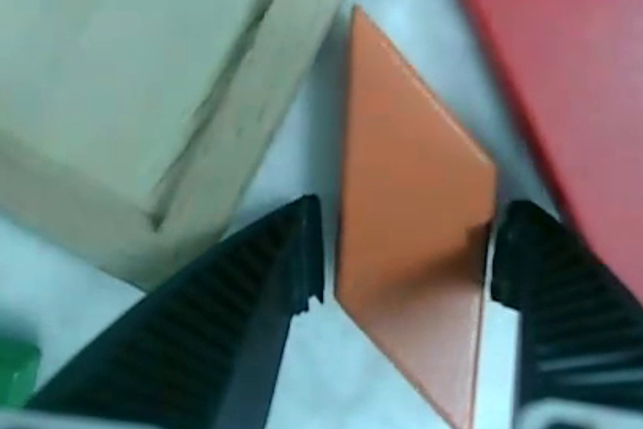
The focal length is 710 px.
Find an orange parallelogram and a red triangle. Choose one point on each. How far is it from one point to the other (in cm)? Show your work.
Orange parallelogram: at (410, 238), depth ~ 12.0 cm
Red triangle: at (626, 97), depth ~ 11.7 cm
Gap across the image ~ 4.2 cm
Depth gap = 12.0 - 11.7 = 0.3 cm
Straight-line distance = sqrt(gap across the image**2 + depth gap**2) = sqrt(4.2**2 + 0.3**2) = 4.2 cm
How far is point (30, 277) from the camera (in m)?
0.128
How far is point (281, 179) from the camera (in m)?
0.126
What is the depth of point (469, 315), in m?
0.121
